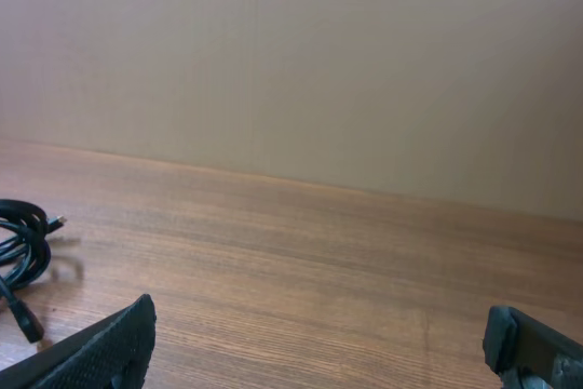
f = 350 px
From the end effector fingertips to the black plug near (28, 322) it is 31 cm.
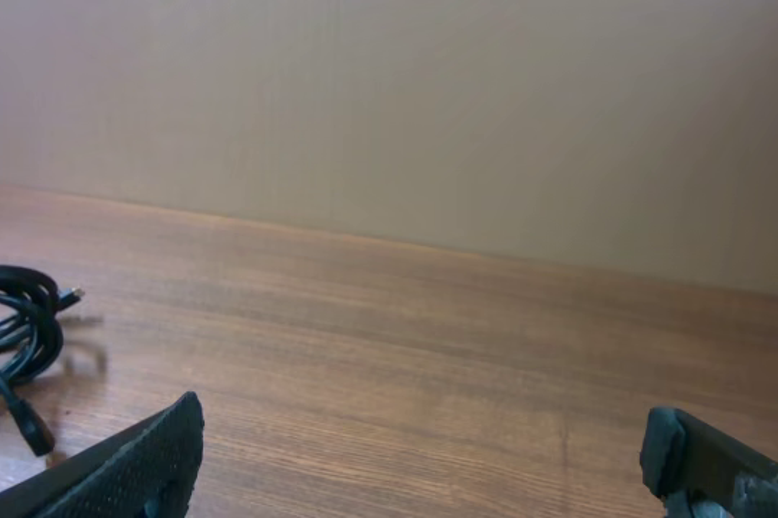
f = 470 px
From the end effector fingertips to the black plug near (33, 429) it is 32 cm.
